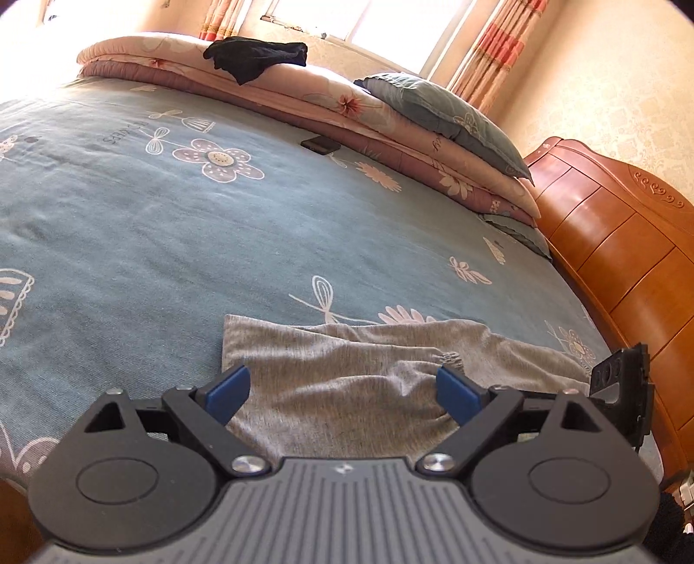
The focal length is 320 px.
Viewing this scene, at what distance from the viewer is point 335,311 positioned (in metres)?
0.365

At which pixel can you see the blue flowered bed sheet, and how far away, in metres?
(174, 239), 0.329 metres

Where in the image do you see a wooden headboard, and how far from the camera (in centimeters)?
[607, 243], 94.8 centimeters

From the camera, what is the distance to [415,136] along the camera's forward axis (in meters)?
0.959

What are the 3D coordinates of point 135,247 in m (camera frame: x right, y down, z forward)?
(-0.224, -0.049, 0.295)

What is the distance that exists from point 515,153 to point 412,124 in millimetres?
456

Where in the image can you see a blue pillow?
[451, 117]

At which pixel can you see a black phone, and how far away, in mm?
(321, 144), 848 mm

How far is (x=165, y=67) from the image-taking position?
72.3 cm

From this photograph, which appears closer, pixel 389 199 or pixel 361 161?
pixel 389 199

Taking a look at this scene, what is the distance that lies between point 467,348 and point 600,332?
0.860 m

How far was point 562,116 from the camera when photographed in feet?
4.869

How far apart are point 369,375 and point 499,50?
2.674 metres

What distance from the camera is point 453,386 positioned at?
12.5 centimetres

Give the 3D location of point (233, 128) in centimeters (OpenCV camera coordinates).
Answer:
(-26.4, -39.7, 67.4)

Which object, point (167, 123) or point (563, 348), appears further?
point (563, 348)

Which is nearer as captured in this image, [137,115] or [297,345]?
[297,345]

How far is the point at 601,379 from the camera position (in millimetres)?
220

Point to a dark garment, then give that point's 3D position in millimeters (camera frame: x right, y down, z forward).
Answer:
(256, 57), at (-251, -684, 728)

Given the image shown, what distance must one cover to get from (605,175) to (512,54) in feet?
4.764

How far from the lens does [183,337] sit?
0.836 feet

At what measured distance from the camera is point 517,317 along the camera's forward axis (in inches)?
23.59

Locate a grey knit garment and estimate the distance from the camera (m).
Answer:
[369,369], 0.295 m
